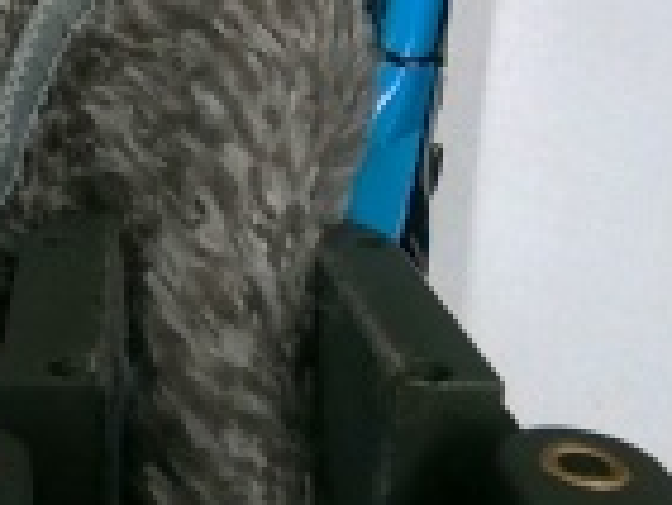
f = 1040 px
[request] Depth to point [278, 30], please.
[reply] About 9.7 cm.
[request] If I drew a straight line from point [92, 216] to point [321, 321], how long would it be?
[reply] Roughly 2.3 cm.
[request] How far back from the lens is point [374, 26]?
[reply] That's 12.6 cm.
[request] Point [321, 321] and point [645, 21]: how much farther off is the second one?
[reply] 8.5 cm.
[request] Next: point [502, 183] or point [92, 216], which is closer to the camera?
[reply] Point [92, 216] is closest.
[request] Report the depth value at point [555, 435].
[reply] 7.8 cm or so.
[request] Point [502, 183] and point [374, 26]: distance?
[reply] That's roughly 4.2 cm.
